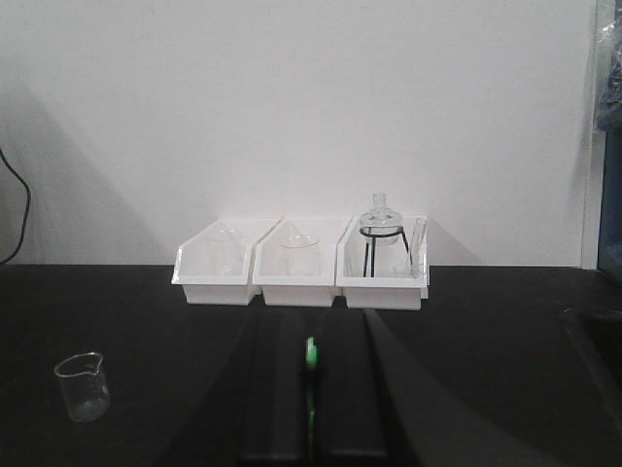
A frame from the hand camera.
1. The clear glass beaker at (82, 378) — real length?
8.6cm.
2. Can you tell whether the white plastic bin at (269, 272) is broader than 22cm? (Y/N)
N.
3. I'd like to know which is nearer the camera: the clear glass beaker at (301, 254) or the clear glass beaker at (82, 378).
The clear glass beaker at (82, 378).
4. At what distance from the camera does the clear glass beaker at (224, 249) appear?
104.3cm.
